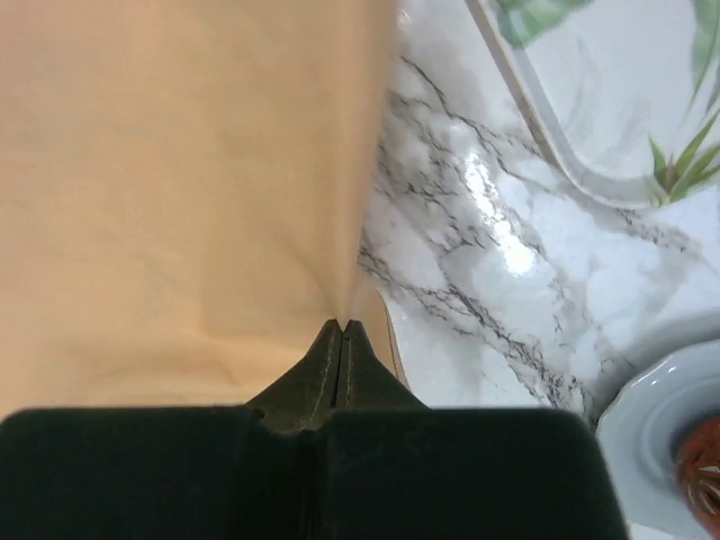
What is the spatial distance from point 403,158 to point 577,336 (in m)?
0.15

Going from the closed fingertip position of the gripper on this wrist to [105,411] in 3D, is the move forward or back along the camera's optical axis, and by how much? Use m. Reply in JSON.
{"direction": "back", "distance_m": 0.115}

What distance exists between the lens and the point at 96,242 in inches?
10.20

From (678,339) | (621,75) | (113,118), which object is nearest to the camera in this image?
(621,75)

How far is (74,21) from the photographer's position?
0.709 ft

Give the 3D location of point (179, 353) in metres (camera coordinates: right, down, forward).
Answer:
(-0.115, 0.051, 0.276)

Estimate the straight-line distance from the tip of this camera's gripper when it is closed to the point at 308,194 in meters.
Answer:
0.11

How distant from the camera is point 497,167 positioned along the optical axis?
227 millimetres

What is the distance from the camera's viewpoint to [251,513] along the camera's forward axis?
0.04m

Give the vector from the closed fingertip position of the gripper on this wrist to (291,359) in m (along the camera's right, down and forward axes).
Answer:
(-0.037, 0.033, 0.120)

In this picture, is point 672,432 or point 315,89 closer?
point 315,89

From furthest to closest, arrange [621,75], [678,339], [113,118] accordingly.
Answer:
[678,339]
[113,118]
[621,75]

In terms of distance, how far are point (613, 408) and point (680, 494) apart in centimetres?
8.1

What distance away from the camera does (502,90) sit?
213mm

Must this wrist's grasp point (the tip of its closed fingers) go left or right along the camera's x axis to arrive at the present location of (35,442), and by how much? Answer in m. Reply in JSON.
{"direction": "left", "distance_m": 0.018}

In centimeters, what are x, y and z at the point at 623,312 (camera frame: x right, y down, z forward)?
(14.9, 2.3, 25.1)

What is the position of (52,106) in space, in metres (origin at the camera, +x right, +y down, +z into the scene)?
(-0.165, -0.088, 0.232)

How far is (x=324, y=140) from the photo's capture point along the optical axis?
0.23 metres

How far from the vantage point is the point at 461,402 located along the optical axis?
28.2cm

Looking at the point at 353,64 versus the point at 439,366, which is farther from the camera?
the point at 439,366

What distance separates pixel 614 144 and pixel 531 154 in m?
0.04

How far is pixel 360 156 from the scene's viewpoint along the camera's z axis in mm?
229

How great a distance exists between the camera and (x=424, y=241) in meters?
0.24

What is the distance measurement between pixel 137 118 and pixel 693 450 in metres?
0.36

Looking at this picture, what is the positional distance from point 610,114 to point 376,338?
170mm

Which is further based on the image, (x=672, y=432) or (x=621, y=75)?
(x=672, y=432)

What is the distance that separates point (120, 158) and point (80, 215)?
0.149 feet
